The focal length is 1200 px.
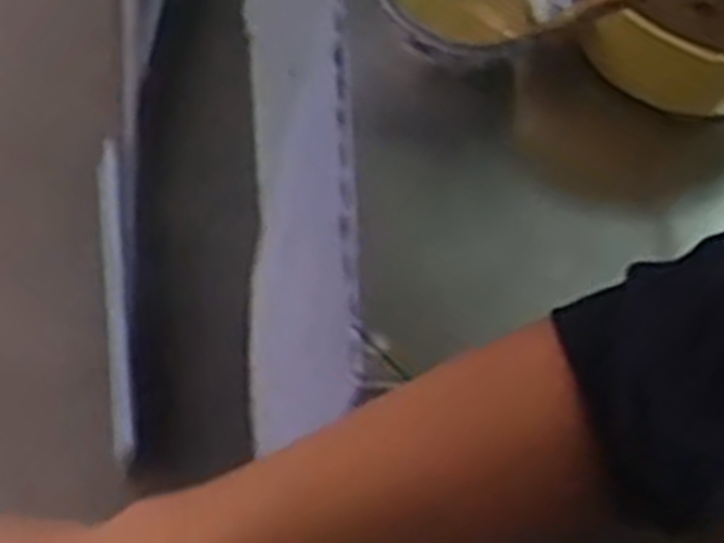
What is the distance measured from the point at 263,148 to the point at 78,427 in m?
0.661

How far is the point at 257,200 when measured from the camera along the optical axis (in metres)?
2.023

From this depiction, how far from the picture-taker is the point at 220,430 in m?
1.764

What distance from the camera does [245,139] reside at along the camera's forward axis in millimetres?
2075

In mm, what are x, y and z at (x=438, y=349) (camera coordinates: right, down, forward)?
(57, 60, 955)

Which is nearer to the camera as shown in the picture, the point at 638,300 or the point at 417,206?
the point at 638,300

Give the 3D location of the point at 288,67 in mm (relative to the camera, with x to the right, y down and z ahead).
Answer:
(-129, -363, 2131)

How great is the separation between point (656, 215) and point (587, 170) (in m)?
0.069

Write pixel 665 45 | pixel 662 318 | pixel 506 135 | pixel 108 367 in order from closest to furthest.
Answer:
pixel 662 318, pixel 665 45, pixel 506 135, pixel 108 367

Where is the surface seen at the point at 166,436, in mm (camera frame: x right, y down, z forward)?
(-279, 236, 1722)

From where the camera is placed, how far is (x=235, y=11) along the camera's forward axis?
2191mm

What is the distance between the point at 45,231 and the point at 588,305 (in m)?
1.345

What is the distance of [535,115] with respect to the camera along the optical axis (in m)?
1.070

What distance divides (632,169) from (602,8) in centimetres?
18.4

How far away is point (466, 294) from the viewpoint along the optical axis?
3.191 ft

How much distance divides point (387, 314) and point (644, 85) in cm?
30.3

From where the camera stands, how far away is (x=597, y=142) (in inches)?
42.39

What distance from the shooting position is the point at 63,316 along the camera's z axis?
1711 millimetres

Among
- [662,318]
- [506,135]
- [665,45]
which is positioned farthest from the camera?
[506,135]

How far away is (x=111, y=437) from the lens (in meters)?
1.674

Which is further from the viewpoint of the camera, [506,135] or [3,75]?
[3,75]

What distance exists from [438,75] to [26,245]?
2.907ft

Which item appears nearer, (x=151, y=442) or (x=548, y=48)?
(x=548, y=48)
